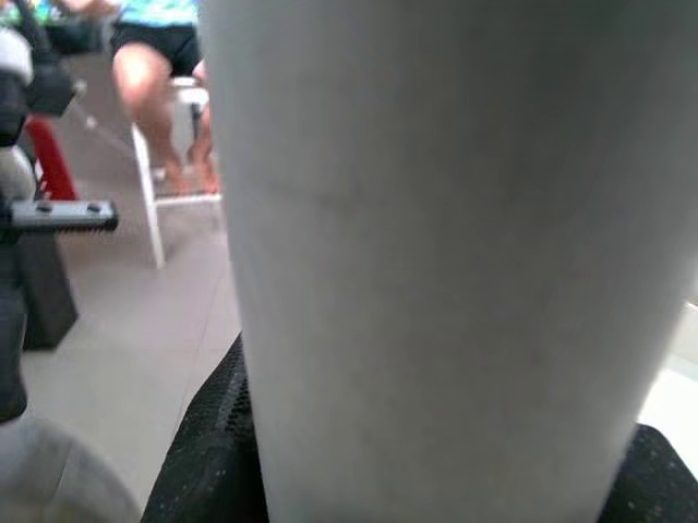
> Now find how far the leg seen at (x=435, y=262) is from the surface at (x=232, y=64).
The vector from the surface at (x=232, y=64) to the leg seen at (x=435, y=262) has a length of 2.9 cm.
> Determine whether the leg seen at (x=435, y=262) is positioned at a distance of less than 3 cm from the camera. Return a boolean.
false
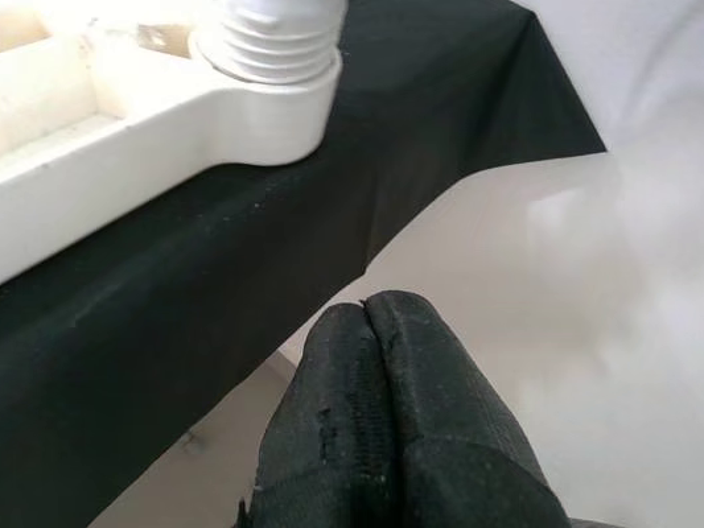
> Now find how far the surface at (x=606, y=38) is from the surface at (x=304, y=66).
The vector from the surface at (x=304, y=66) to the surface at (x=606, y=38) has a length of 25.1 cm.
> Determine whether the surface at (x=361, y=308) is positioned at a distance of less than 20 cm from the camera. Return a boolean.
true
